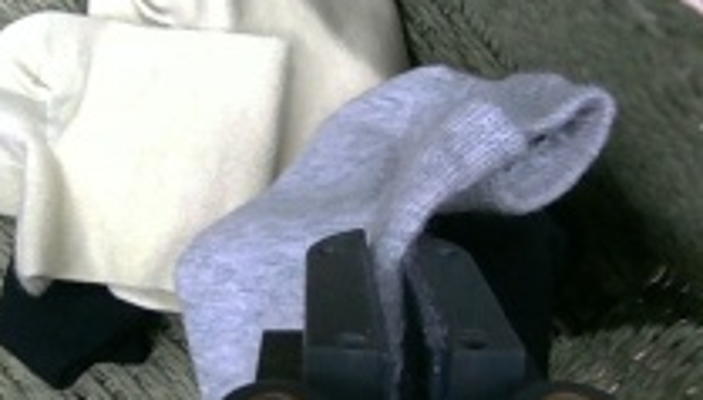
Straight-line distance, point (48,35) to point (243,65), in cm? Number only.
7.0
distance from camera to point (630,78), in cm? Number only.
17.4
Tell me which of point (671,368) and point (243,65) is more distant from the lens.
point (243,65)
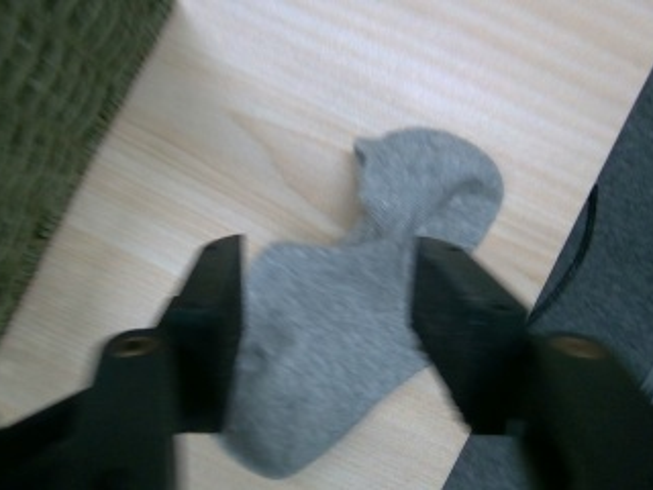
Straight-line distance, point (207,399) to point (570,21), in cm? Number only.
19.9
distance from camera to the grey sock at (349,307), in cm? Number only.
16.3
Tell me which of point (101,337) and point (207,399) is more distant from the lens.
point (101,337)
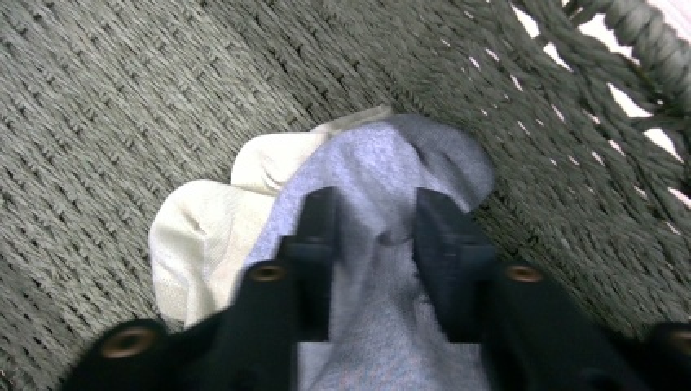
Straight-line distance, point (525,271) to the cream sock at (201,224), in cm? Number only.
14.5
distance from camera to the grey sock at (383,186), in cm? Number only.
11.0
Tell me which of point (364,144) and the cream sock at (201,224) is more distant from the lens.
cream sock at (201,224)
